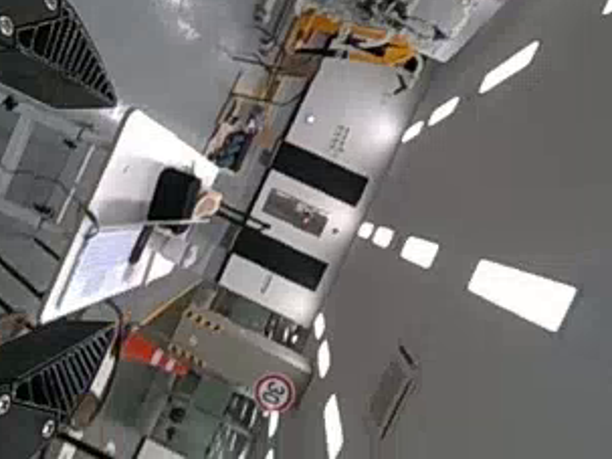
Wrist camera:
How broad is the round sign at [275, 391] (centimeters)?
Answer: 42.1 cm
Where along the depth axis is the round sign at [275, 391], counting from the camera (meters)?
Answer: 4.756 m
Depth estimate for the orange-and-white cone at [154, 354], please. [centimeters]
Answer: 460.7 cm
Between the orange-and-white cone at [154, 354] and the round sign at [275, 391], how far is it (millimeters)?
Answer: 1365 mm
